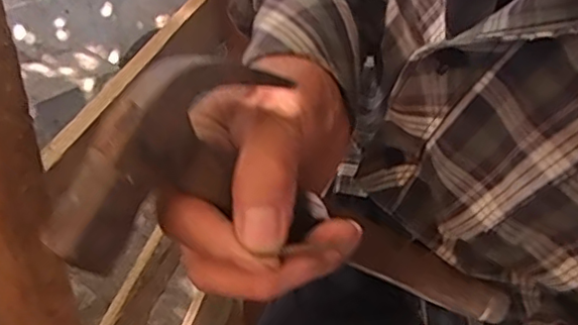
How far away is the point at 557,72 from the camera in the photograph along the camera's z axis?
0.209 meters

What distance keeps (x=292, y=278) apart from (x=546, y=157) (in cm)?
11.0

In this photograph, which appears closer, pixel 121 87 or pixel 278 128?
pixel 278 128

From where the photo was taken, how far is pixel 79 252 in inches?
8.39

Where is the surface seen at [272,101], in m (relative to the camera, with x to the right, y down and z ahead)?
(-0.007, -0.027, 0.267)

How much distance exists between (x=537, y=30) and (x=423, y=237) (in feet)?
0.647

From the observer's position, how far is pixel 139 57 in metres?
0.529

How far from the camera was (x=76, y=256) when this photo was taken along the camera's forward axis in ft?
0.698

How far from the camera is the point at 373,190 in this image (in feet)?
1.168

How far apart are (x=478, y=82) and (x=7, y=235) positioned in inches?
8.63

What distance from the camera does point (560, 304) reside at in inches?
11.71

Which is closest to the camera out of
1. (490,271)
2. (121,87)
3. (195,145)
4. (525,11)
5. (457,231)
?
(525,11)

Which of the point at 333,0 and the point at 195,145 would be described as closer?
the point at 195,145

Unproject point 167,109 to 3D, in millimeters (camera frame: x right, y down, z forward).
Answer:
(-45, -20, 221)

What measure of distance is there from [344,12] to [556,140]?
0.145 meters

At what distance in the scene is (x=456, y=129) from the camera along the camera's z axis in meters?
0.269

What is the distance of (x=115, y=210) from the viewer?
8.63 inches

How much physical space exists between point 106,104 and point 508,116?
1.064 feet

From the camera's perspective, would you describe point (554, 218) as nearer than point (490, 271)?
Yes

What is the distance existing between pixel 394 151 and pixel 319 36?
0.082 meters

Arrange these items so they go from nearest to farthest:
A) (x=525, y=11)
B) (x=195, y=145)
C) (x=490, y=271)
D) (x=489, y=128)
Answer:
(x=525, y=11) < (x=195, y=145) < (x=489, y=128) < (x=490, y=271)

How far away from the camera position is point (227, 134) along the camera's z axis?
0.267 meters

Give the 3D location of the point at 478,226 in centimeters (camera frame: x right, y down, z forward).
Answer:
(8.9, 3.0, 28.0)
